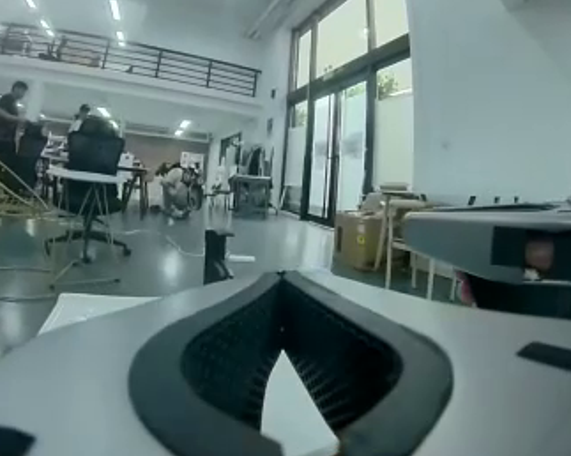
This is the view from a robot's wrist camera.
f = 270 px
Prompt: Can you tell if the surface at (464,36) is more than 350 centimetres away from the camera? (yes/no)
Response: No.

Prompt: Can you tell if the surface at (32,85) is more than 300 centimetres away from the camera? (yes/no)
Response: Yes.

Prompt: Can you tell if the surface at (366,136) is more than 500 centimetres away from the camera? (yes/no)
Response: No.

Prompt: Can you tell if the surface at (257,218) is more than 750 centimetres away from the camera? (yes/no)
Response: No.

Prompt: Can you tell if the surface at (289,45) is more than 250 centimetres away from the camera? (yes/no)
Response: Yes.

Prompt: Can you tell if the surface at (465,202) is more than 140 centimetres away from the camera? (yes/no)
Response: Yes.

